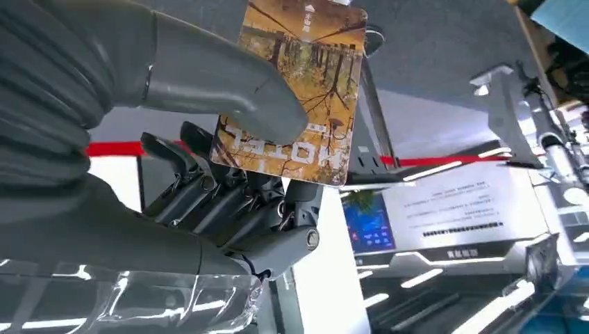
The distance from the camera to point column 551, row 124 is 1.44 meters.
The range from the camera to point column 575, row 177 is 1.38 meters.
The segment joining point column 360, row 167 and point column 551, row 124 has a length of 1.02 meters.
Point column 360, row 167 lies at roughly 1.24 meters from the camera.
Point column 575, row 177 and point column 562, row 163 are 0.08 meters apart.
